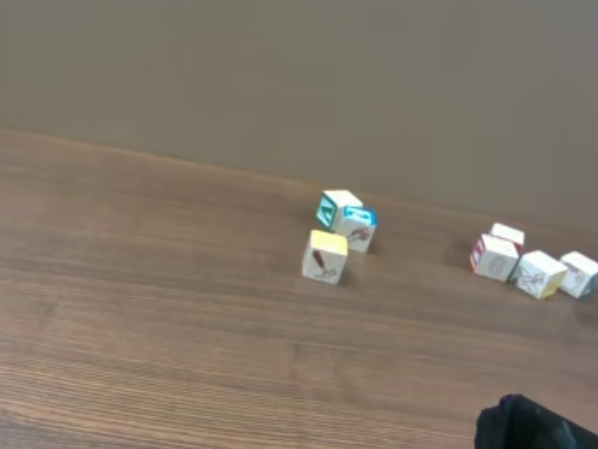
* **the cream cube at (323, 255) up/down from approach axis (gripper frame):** 148 mm down
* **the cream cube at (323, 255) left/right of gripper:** right
